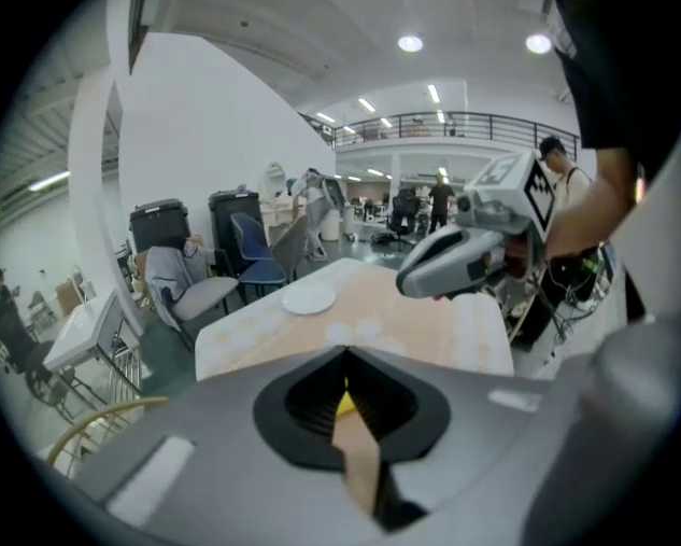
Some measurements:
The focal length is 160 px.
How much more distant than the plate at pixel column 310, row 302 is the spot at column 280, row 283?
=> 0.63 m
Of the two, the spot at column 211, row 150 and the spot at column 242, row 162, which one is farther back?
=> the spot at column 242, row 162
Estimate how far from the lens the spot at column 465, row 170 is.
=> 4.07 m
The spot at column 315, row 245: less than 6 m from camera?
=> yes
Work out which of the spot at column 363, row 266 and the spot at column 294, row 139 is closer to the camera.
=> the spot at column 363, row 266
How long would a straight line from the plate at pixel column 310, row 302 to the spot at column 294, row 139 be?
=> 4.26 m
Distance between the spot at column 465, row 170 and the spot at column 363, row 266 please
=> 6.34 m
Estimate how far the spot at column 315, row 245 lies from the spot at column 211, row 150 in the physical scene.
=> 2.34 m
